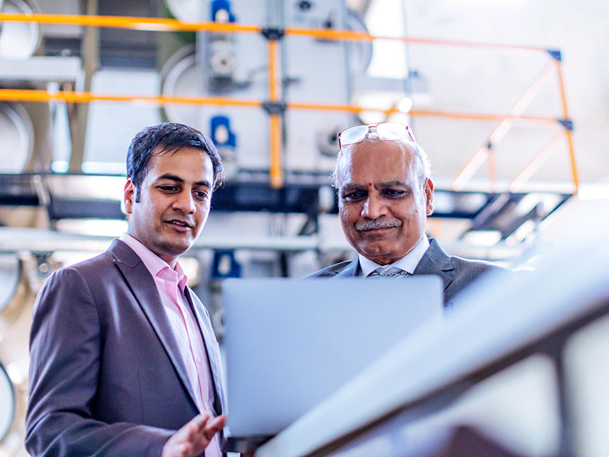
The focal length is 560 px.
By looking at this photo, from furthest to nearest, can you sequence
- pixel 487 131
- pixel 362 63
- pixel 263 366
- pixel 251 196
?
pixel 487 131 → pixel 362 63 → pixel 251 196 → pixel 263 366

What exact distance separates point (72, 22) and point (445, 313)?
11.0ft

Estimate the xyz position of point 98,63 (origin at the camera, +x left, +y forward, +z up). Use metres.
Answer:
(2.02, 5.56, 1.62)

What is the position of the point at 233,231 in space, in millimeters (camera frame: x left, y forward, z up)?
(492, 3948, -24)

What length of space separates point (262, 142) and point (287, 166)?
0.27 metres

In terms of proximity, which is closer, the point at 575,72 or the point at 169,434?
the point at 169,434

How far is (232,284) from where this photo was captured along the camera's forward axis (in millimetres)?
1025

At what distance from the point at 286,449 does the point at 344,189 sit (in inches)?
45.3

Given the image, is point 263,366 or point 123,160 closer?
point 263,366

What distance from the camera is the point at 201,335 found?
1600mm

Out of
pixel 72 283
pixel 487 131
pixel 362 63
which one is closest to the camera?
pixel 72 283

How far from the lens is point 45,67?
3847mm

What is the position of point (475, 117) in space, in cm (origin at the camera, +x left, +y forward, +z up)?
(-120, 393, 78)

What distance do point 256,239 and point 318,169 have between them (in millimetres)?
778

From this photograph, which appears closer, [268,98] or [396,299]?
[396,299]

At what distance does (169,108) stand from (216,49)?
0.76 meters

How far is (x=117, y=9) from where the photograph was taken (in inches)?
222

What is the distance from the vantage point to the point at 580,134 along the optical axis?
750 cm

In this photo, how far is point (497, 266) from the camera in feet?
5.68

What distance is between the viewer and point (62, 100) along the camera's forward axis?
348 centimetres

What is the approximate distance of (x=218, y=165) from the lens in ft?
5.86

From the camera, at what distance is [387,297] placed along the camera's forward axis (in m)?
1.04

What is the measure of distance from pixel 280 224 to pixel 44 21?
81.2 inches
